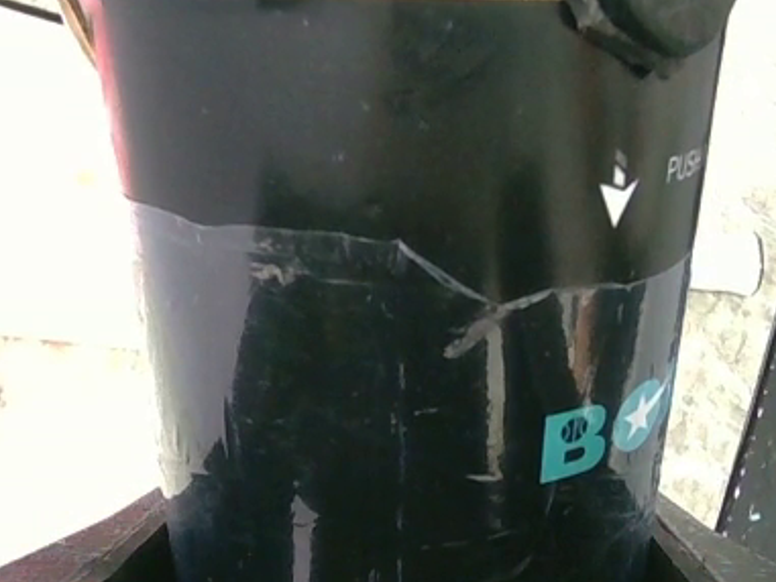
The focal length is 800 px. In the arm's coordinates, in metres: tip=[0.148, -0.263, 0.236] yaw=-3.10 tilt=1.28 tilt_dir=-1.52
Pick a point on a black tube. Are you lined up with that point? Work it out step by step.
Black tube: pixel (418, 206)
Where the gripper would land, going straight down: (421, 480)
Offset right in the image ≈ 0.007 m
Offset up in the image ≈ -0.001 m
Image right, in the arm's axes = (cos(yaw), sin(yaw)) = (cos(-3.10), sin(-3.10)) = (-0.999, -0.042)
Image up, in the arm's axes = (-sin(yaw), cos(yaw)) = (0.042, -0.999)
Move = offset right · image right + offset up · image up = 0.007 · (-0.999, -0.042) + (-0.001) · (0.042, -0.999) = (-0.007, 0.001) m
Target = tip + move = (0.148, -0.263) + (-0.007, 0.001) = (0.141, -0.262) m
Length of the move = √((-0.007)² + 0.001²) = 0.007 m
Lined up (within 0.02 m)? 0.007 < 0.02, so yes
